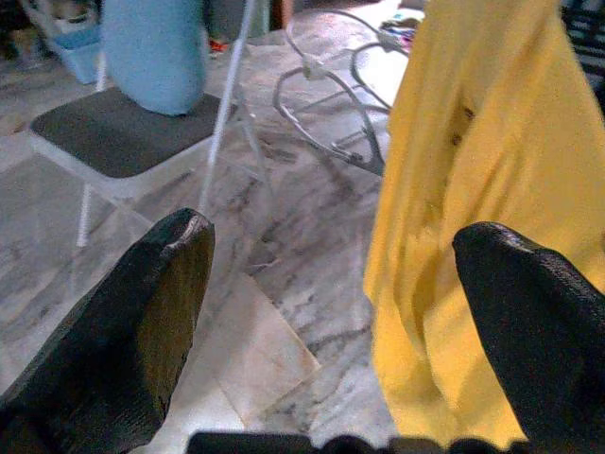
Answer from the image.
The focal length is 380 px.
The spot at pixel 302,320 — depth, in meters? 0.943m
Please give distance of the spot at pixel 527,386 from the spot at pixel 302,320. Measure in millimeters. 893mm
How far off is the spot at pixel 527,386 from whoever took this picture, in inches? 3.0in
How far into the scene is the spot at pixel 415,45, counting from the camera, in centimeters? 44.1cm
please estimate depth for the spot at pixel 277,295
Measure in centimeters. 99.1cm
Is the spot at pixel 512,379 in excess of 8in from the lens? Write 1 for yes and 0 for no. 0
